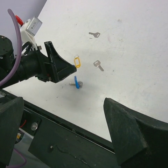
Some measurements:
How big is the sideways gap from the hand to the yellow tag at <77, 62>, and which way? Answer: Something like 5 cm to the right.
How far is the yellow tag at <77, 62> in front of your fingers, counting only the gripper's forward direction? Answer: Around 34 cm to go.
